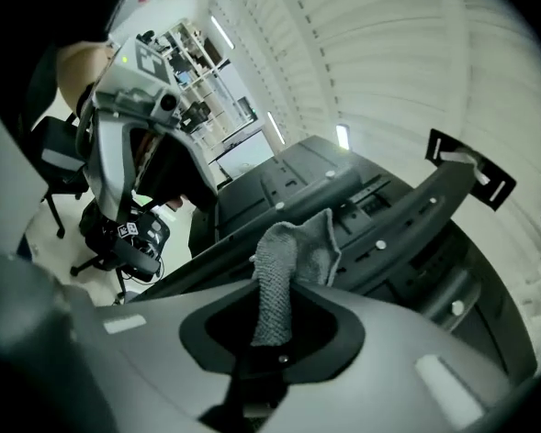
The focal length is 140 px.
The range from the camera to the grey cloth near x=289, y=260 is 11 cm.
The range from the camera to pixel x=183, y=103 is 302 cm.
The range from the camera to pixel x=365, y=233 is 17 cm.
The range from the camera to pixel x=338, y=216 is 21 cm.
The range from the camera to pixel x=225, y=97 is 348 cm.
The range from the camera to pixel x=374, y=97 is 102 cm.
